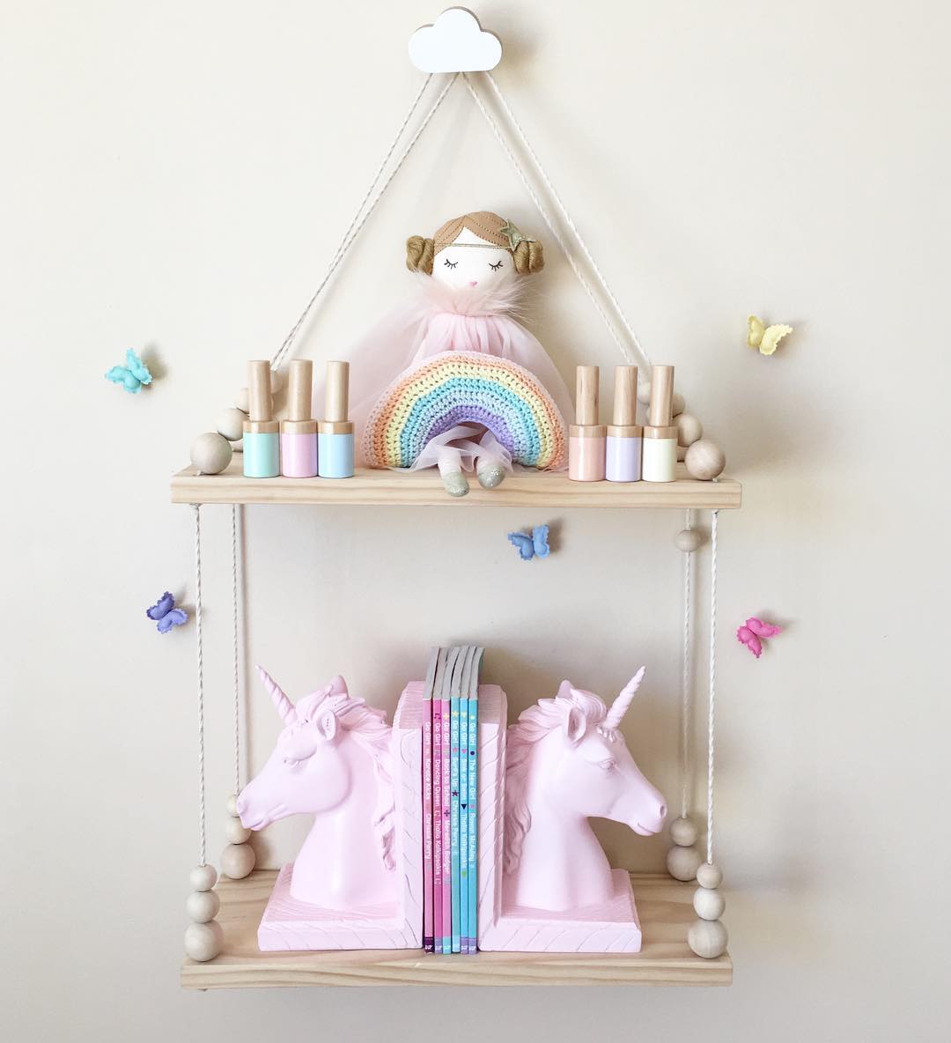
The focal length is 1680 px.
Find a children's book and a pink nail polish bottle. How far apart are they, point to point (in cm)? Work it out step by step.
Children's book: pixel (446, 798), depth ~ 121.1 cm
Pink nail polish bottle: pixel (299, 424), depth ~ 116.2 cm
Gap across the image ~ 28.5 cm
Depth gap = 121.1 - 116.2 = 4.9 cm
Distance = sqrt(gap across the image**2 + depth gap**2) = sqrt(28.5**2 + 4.9**2) = 28.9 cm
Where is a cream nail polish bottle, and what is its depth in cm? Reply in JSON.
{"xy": [660, 429], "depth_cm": 116.6}
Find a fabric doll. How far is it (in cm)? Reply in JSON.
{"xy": [459, 323], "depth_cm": 123.2}
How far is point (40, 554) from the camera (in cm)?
131.9
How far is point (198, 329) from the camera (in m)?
1.29
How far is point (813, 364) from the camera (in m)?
1.29
